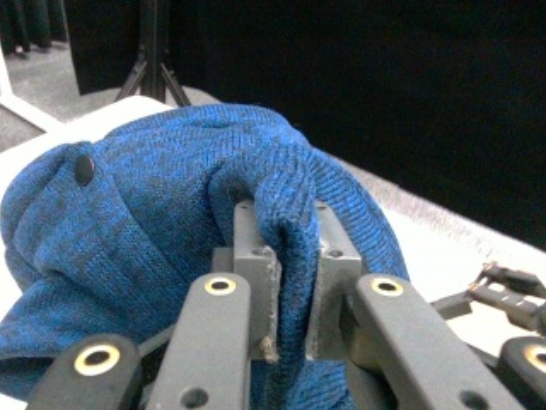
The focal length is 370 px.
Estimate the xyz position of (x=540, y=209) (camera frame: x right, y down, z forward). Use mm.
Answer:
(784, 12, 1141)

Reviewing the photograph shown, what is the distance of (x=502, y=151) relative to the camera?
1107 millimetres

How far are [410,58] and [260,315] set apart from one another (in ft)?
3.841

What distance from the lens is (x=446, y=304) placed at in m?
0.319

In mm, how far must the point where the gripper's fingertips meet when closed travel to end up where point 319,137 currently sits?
1290

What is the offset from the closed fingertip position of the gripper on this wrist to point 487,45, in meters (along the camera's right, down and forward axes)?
(0.551, -0.421, 0.880)

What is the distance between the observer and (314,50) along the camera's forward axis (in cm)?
120.4

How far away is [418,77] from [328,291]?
1.171 metres

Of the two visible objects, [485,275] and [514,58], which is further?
[514,58]

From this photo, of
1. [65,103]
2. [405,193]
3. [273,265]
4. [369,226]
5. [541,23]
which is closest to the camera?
[273,265]

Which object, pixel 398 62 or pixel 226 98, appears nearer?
pixel 398 62

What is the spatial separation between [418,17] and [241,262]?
3.796 feet

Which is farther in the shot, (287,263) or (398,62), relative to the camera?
(398,62)

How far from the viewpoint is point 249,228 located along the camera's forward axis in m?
0.093

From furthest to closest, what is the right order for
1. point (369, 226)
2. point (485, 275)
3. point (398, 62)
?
point (398, 62) → point (485, 275) → point (369, 226)

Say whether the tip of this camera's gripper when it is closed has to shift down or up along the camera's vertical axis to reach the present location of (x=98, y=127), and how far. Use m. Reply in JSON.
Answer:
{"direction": "up", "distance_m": 0.101}

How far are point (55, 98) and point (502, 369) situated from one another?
6.053 feet

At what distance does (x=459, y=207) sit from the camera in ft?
4.113

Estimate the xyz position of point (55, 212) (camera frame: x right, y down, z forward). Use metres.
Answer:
(-0.079, 0.003, 0.128)

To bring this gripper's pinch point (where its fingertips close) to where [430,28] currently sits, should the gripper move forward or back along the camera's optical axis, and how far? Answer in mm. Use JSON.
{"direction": "forward", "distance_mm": 916}

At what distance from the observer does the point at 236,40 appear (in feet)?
4.304

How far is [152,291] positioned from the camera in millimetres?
119

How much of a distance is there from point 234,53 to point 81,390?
142.4 centimetres

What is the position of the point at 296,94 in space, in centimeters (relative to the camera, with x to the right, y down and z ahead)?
(8.0, -39.2, 132.2)

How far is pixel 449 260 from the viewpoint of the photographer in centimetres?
40.6

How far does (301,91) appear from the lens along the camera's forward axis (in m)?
1.304

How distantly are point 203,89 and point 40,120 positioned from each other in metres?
0.656
